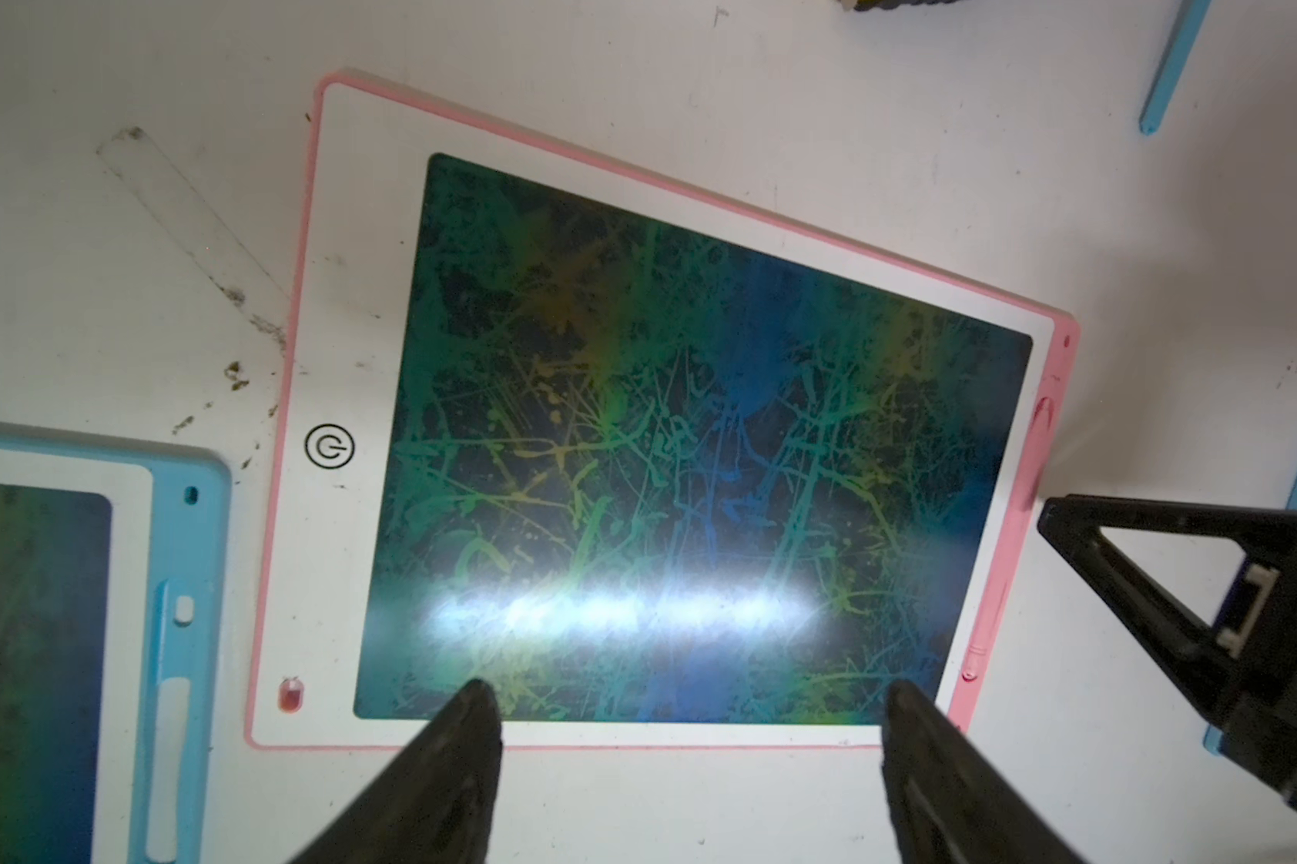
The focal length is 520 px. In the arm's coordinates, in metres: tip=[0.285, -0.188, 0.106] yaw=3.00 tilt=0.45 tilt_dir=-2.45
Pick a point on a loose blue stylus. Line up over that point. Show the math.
Loose blue stylus: pixel (1178, 45)
Where the gripper would land: (608, 531)
Error right in the picture: about 0.241 m
Error up in the picture: about 0.178 m
Picture right, in the arm's axes = (cos(yaw), sin(yaw)) = (cos(3.00), sin(3.00)) = (-0.990, 0.141)
Picture up, in the arm's axes = (-sin(yaw), cos(yaw)) = (-0.141, -0.990)
Move = error right * picture right + error up * picture up = 0.241 * (-0.990, 0.141) + 0.178 * (-0.141, -0.990) = (-0.264, -0.142) m
New position = tip + move = (0.285, -0.188) + (-0.264, -0.142) = (0.021, -0.330) m
Length of the move = sqrt((-0.264)^2 + (-0.142)^2) = 0.300 m
Lined up before the move (within 0.02 m)? 0.300 >= 0.02, so no
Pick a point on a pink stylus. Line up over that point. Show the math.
Pink stylus: pixel (996, 614)
Where the gripper would land: (608, 531)
Error right in the picture: about 0.178 m
Error up in the picture: about -0.055 m
Picture right, in the arm's axes = (cos(yaw), sin(yaw)) = (cos(3.00), sin(3.00)) = (-0.990, 0.141)
Picture up, in the arm's axes = (-sin(yaw), cos(yaw)) = (-0.141, -0.990)
Move = error right * picture right + error up * picture up = 0.178 * (-0.990, 0.141) + (-0.055) * (-0.141, -0.990) = (-0.168, 0.080) m
New position = tip + move = (0.285, -0.188) + (-0.168, 0.080) = (0.117, -0.108) m
Length of the move = sqrt((-0.168)^2 + 0.080^2) = 0.186 m
Lined up before the move (within 0.02 m)? 0.186 >= 0.02, so no
